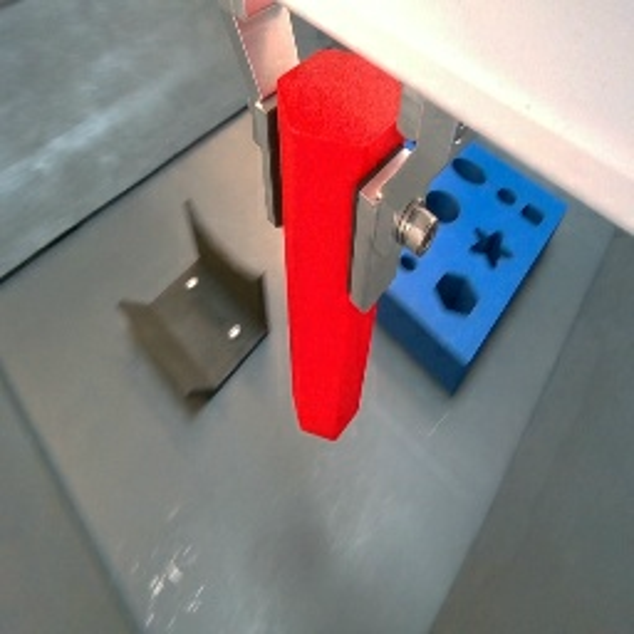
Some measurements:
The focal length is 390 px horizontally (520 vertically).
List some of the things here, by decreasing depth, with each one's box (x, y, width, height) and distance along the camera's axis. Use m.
blue block with holes: [379, 144, 186, 247]; 0.436 m
black metal bracket: [119, 201, 148, 198]; 0.424 m

